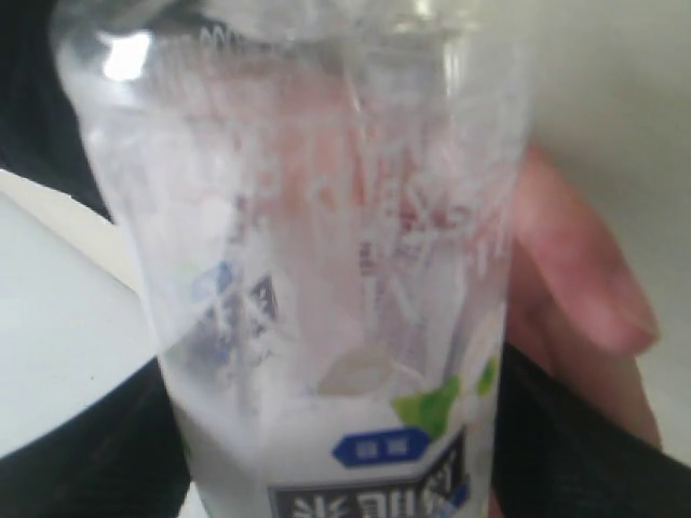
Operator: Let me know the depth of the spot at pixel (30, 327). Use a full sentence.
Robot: The camera sees the spot at pixel (30, 327) at a depth of 492 millimetres.
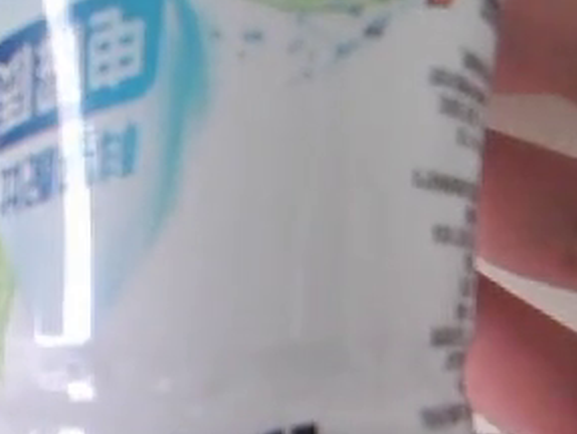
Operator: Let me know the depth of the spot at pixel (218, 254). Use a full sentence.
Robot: The camera sees the spot at pixel (218, 254) at a depth of 84 millimetres.
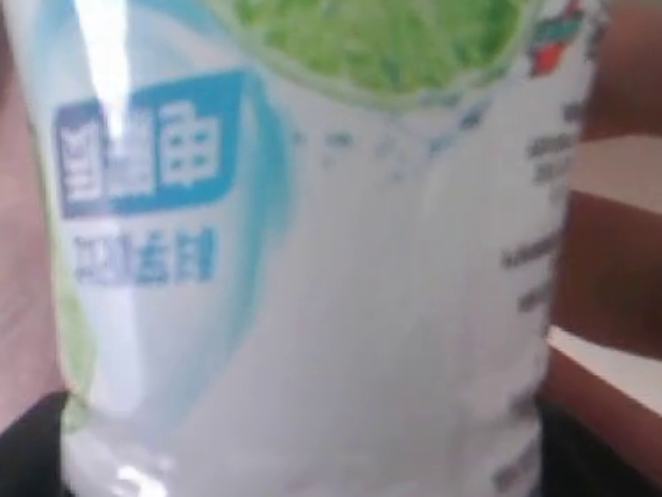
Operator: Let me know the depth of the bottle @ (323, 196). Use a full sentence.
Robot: The camera sees the bottle @ (323, 196) at a depth of 78 millimetres.
